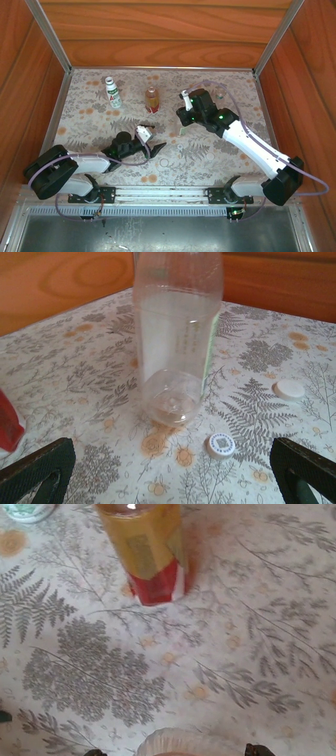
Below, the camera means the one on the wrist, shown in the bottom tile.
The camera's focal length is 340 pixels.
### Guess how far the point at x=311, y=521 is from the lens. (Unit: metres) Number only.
0.39

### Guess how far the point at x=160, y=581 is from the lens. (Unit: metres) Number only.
0.32

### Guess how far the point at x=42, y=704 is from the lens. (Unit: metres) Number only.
0.34

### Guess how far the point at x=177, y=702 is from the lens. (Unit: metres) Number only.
0.32

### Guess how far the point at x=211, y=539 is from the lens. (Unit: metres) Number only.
0.39

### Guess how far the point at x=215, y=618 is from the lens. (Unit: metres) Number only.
0.35

